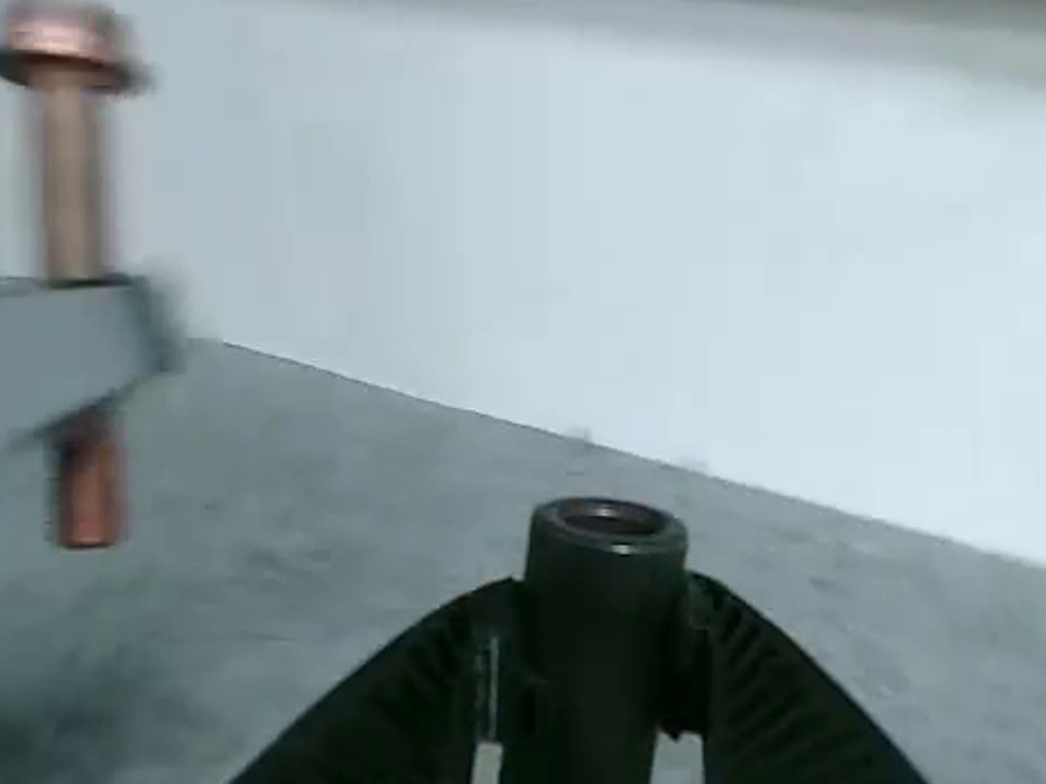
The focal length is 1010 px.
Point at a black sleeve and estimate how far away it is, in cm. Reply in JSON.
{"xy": [600, 647], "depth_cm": 11.2}
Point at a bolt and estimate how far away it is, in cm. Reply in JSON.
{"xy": [68, 253], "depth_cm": 13.9}
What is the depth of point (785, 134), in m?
0.436
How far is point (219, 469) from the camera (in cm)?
45.9
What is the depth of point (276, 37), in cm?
52.3
